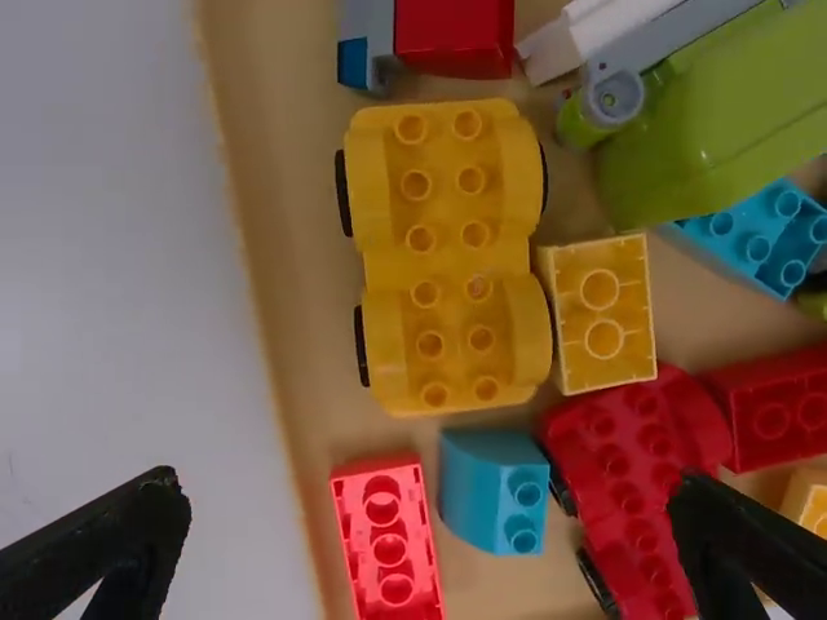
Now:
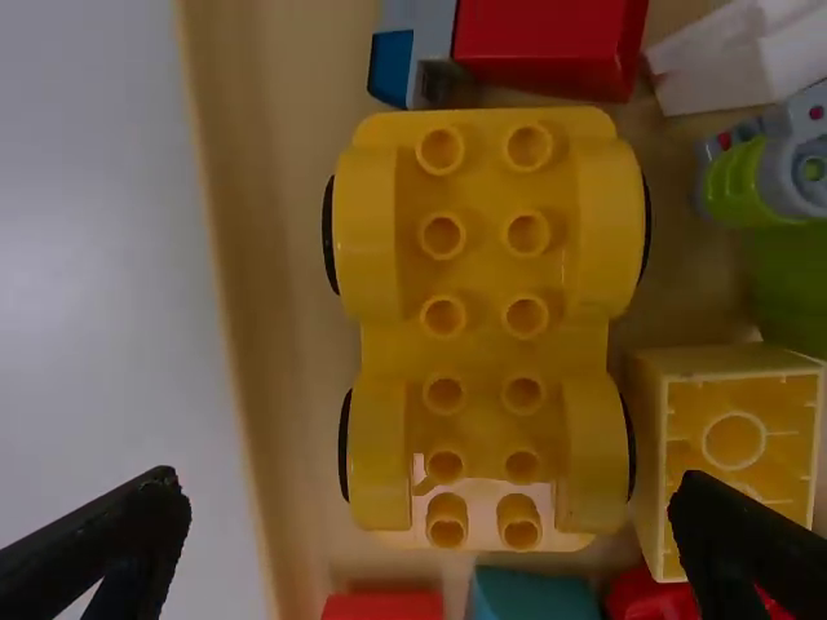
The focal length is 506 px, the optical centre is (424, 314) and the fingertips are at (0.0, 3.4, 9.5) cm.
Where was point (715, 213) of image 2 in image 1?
[571, 141]
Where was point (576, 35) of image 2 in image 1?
[472, 33]
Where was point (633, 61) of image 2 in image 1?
[509, 51]
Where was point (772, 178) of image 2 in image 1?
[588, 107]
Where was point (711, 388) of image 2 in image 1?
[580, 252]
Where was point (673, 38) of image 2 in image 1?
[532, 35]
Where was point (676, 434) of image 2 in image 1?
[564, 290]
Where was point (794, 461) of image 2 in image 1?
[638, 301]
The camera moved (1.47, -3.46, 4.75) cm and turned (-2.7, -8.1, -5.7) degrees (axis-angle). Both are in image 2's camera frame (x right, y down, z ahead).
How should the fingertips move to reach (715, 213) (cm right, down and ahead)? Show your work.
In image 1: (571, 141)
Lens distortion: small
Without the rotation = (571, 141) rotated by (2.7, 8.1, 5.7) degrees = (675, 124)
Parallax in y = 124 − 213 = -89 px
Pixels from centre = 124 − 314 = -190 px
Depth = (focal length × move down − pixels from centre × move ahead) ÷ parallax = (506 × (-3.46) − (-190) × 4.75) ÷ (-89) = (-1750.76 − (-902.5)) ÷ (-89) = -848.26 ÷ (-89) = 9.5 cm
Right of the camera = (x − centre x) × depth ÷ focal length = (715 − 424) × 9.5 ÷ 506 = 5.5 cm
Down from the camera = (y − centre y) × depth ÷ focal length = (213 − 314) × 9.5 ÷ 506 = -1.9 cm
From the fingertips = (right, down, depth) − fingertips = (5.5, -1.9, 9.5) − (0.0, 3.4, 9.5) = (5.5, -5.3, 0.0) cm
Would the fingertips close on that exact spot? no
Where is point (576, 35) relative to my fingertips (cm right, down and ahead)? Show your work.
In image 1: (472, 33)
Lens distortion: small
Without the rotation = (472, 33) rotated by (2.7, 8.1, 5.7) degrees = (579, 3)
Parallax in y = 3 − 35 = -32 px
Pixels from centre = 3 − 314 = -311 px
Depth = (focal length × move down − pixels from centre × move ahead) ÷ parallax = (506 × (-3.46) − (-311) × 4.75) ÷ (-32) = (-1750.76 − (-1477.25)) ÷ (-32) = -273.51 ÷ (-32) = 8.5 cm
Right of the camera = (x − centre x) × depth ÷ focal length = (576 − 424) × 8.5 ÷ 506 = 2.6 cm
Down from the camera = (y − centre y) × depth ÷ focal length = (35 − 314) × 8.5 ÷ 506 = -4.7 cm
From the fingertips = (right, down, depth) − fingertips = (2.6, -4.7, 8.5) − (0.0, 3.4, 9.5) = (2.6, -8.1, -1.0) cm
Would the fingertips close on that exact spot? no
